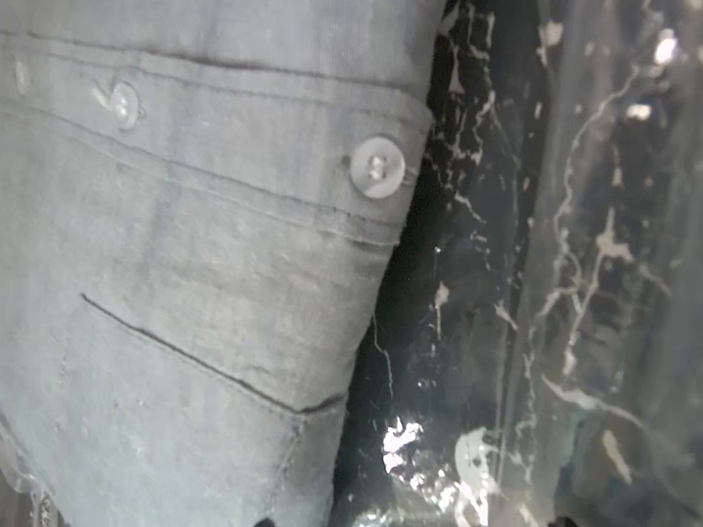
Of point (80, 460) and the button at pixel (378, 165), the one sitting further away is point (80, 460).
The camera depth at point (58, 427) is 20 centimetres.
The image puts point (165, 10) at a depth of 13 centimetres.
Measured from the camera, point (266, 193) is 11 centimetres away.
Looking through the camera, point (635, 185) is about 9 centimetres away.
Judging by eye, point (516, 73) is 10 centimetres from the camera.
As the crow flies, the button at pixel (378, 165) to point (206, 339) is 7 centimetres.
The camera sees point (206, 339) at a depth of 13 centimetres.
